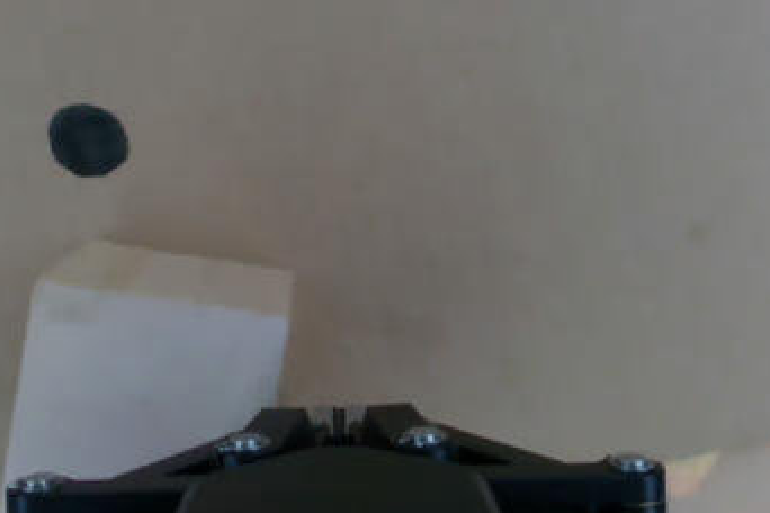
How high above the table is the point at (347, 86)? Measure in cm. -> Its height is 0.0 centimeters.
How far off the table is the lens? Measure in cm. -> The camera is at 29.9 centimeters.
